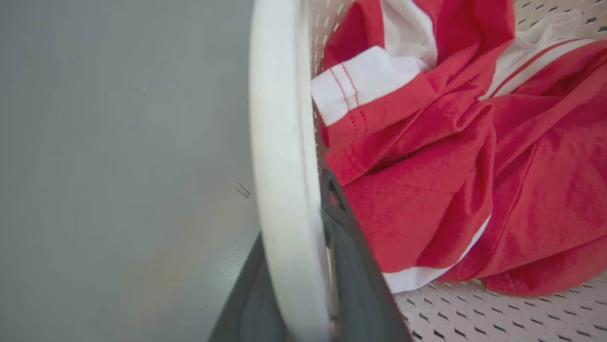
Find the distance between the spot at (464, 238) and the camera. Measure in m.
0.11m.
Find the distance between the spot at (335, 38) and the camera. Measure in m.
0.12m.
Find the distance between the spot at (446, 150) and the camera. Measure in m.
0.11m.
Find the distance between the spot at (520, 323) and the camera. Measure in m.
0.12m.
Find the distance between the spot at (189, 154) and the camera. Measure in m.
0.19m.
Find the distance between the spot at (197, 244) and the camera. Measure in m.
0.19m.
How far into the scene is the spot at (396, 82), counting from the camera, in m?
0.09m.
Find the real distance, not the image one, between the spot at (189, 154) and the spot at (396, 82). Measure in m.
0.16m.
